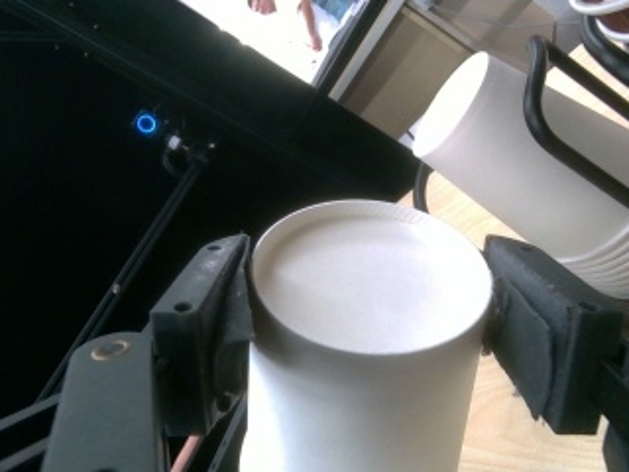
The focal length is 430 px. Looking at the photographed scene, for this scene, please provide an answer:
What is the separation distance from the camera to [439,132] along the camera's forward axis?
0.185m

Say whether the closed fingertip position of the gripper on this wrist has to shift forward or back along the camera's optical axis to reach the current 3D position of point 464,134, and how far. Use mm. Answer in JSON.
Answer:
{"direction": "forward", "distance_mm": 62}

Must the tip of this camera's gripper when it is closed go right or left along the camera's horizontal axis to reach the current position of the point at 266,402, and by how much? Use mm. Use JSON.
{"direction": "left", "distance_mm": 23}

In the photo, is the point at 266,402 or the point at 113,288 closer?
the point at 266,402

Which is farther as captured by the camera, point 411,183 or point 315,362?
point 411,183

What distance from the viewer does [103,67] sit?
1.474 metres

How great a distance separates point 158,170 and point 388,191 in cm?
82.4

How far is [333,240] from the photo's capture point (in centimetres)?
10.8

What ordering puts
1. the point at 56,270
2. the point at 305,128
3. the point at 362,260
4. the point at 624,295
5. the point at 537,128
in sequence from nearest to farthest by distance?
the point at 362,260
the point at 537,128
the point at 624,295
the point at 56,270
the point at 305,128

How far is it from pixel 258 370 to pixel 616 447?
0.215ft

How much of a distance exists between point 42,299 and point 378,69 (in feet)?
4.895

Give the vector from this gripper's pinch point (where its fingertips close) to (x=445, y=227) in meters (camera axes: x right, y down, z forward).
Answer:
(0.022, -0.009, 0.000)

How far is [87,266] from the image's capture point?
4.429 feet

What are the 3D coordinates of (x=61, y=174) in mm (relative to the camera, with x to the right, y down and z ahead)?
(-800, -197, 1375)

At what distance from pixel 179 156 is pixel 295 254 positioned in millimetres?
1512

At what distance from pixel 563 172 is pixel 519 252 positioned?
10.8 centimetres

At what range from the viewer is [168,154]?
1.500 meters

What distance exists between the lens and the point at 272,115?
154.2 cm

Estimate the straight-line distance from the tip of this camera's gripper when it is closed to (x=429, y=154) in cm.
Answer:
9.5

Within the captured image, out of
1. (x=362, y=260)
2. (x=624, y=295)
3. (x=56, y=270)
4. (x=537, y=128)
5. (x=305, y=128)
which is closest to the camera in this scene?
(x=362, y=260)

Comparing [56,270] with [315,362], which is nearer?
[315,362]

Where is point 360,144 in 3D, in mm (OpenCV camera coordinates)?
(165, -325, 1516)

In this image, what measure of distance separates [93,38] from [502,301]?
1.684 meters

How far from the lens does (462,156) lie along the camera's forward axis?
180 millimetres

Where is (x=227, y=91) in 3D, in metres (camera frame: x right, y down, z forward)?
(-0.309, -0.513, 1.527)

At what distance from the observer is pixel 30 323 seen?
1281 mm

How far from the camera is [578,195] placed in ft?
0.582
